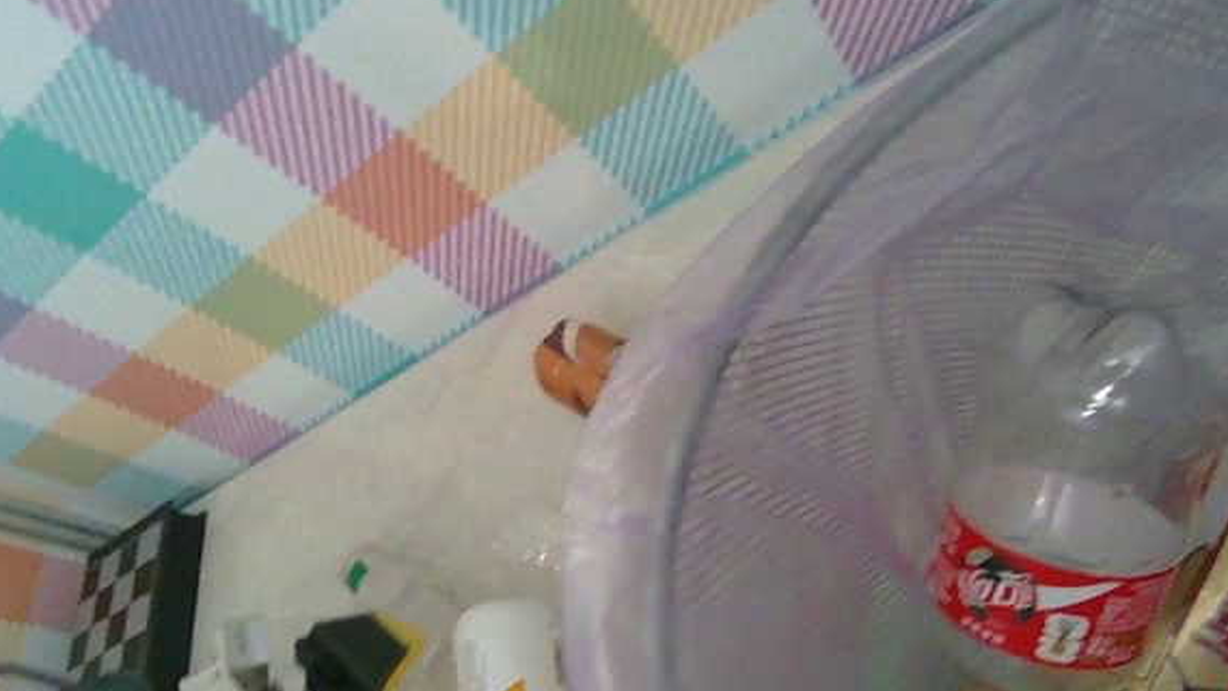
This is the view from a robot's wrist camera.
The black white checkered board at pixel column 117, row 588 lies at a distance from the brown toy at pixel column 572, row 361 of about 0.623 m.
